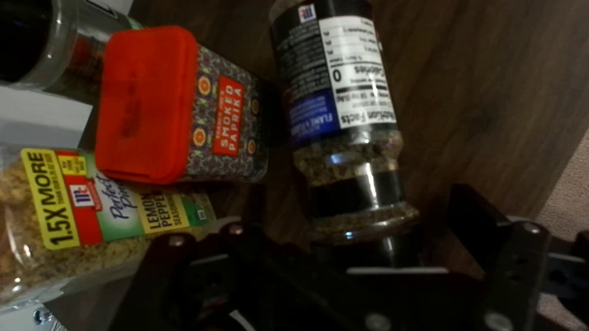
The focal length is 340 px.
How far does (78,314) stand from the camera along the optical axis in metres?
0.266

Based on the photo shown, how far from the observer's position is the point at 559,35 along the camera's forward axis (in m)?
0.154

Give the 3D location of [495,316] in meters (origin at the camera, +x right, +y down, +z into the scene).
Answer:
(0.041, 0.031, 0.070)

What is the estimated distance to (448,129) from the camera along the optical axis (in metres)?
0.170

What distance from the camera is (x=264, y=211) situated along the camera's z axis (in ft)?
0.448

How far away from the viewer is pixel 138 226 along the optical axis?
0.156 metres

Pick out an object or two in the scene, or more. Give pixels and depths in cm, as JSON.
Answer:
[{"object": "spice jar", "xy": [343, 87], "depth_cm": 13.9}, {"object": "lemon pepper bottle", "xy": [115, 207], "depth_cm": 14.9}, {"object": "smoked paprika tin", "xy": [225, 115], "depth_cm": 16.0}]

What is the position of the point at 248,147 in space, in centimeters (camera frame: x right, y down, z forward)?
(-2.6, -1.0, 18.2)

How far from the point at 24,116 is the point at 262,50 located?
0.267 metres

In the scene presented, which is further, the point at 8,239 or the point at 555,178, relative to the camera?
the point at 555,178

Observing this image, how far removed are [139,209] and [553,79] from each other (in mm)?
201

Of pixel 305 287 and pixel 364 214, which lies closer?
pixel 305 287

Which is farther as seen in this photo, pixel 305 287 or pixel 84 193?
pixel 84 193

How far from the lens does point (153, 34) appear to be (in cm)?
13.9

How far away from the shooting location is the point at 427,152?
17.3 cm

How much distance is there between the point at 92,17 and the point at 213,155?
85mm

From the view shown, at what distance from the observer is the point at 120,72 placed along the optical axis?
14.5 cm

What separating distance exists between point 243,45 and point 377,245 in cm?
15.4
